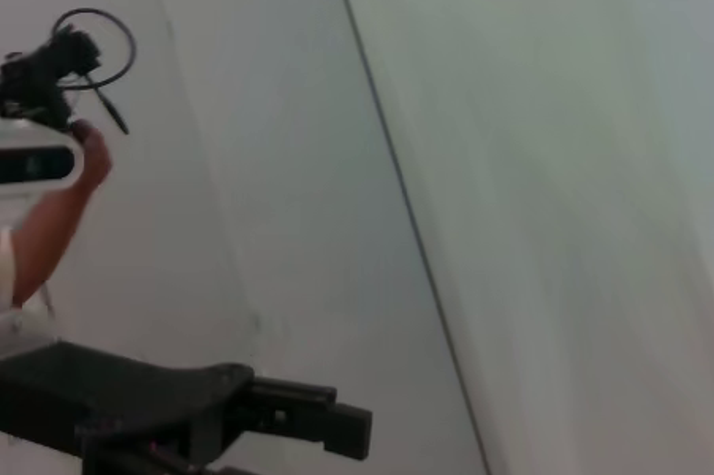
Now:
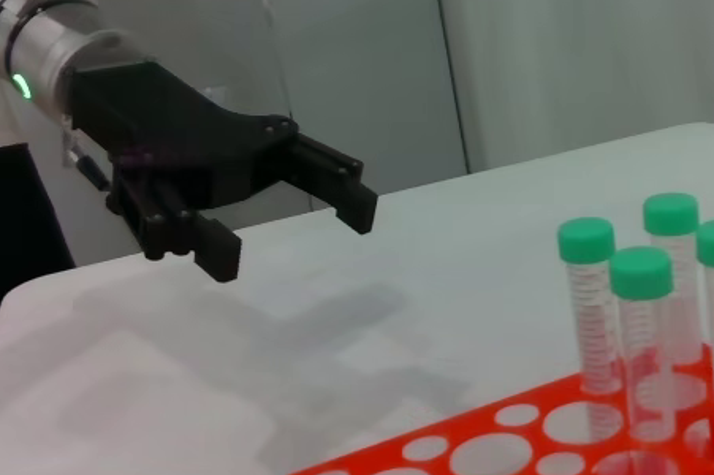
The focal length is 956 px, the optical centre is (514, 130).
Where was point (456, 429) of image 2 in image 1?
out of view
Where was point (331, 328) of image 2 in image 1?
out of view
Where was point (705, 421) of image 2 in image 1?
out of view
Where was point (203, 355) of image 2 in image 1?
out of view
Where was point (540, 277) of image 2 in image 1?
out of view
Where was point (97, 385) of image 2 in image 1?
out of view
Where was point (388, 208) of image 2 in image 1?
out of view
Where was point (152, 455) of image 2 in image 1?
out of view
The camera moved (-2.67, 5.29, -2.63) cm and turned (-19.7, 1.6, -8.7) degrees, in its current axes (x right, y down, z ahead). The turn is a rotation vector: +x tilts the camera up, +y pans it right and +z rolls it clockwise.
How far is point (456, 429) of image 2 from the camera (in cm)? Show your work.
In image 1: out of view, so can't triangulate
Depth by eye ≈ 35.8 cm
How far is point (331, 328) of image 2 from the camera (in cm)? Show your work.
In image 1: out of view, so can't triangulate
Depth by eye ≈ 58.1 cm
